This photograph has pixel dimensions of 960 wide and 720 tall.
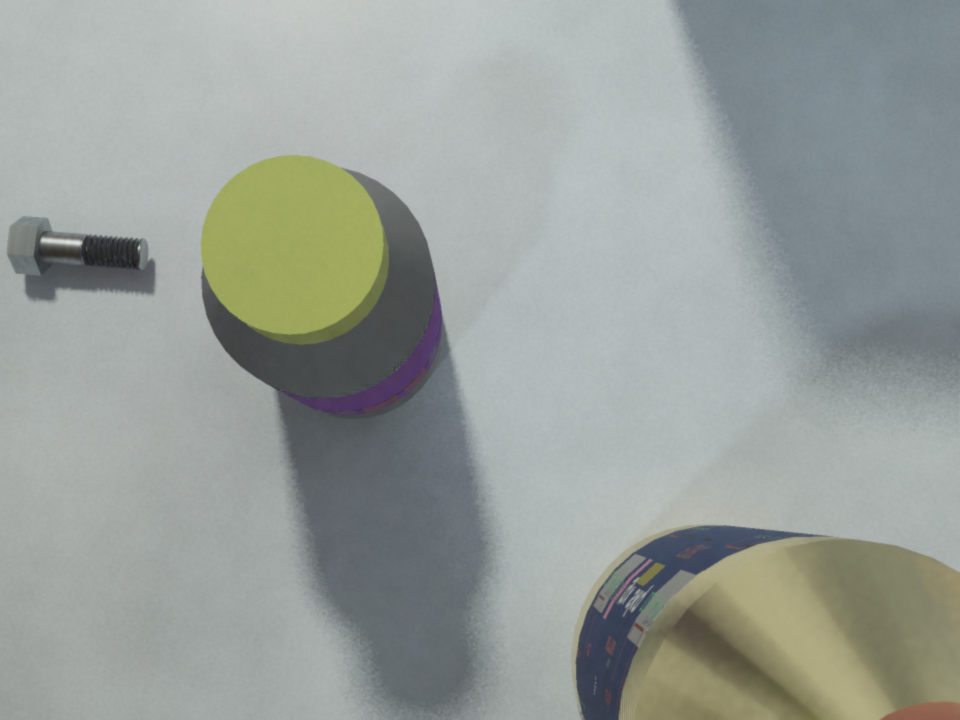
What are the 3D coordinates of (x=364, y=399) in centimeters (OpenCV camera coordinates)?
(-2.4, 0.8, 25.3)

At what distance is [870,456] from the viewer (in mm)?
299

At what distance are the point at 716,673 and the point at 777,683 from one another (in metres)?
0.011

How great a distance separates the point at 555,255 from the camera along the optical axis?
30.4 centimetres

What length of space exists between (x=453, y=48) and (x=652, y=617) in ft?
0.550

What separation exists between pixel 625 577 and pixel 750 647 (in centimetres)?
8.8

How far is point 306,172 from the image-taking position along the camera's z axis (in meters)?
0.201

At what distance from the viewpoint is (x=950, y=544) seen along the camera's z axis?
0.972 feet

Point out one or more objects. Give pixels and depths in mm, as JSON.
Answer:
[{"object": "bottle", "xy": [322, 286], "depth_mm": 199}]

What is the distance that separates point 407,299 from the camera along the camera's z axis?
22.3 centimetres

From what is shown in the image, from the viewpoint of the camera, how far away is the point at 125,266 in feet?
0.972

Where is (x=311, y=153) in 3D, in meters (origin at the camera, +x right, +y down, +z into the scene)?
(-0.042, -0.052, 0.307)

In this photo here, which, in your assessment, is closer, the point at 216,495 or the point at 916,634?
the point at 916,634

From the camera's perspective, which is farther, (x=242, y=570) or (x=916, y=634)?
(x=242, y=570)

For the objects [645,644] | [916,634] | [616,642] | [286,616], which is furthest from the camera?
[286,616]

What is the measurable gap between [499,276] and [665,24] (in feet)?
0.256

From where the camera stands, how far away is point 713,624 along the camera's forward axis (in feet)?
0.579

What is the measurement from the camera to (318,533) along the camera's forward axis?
296 millimetres
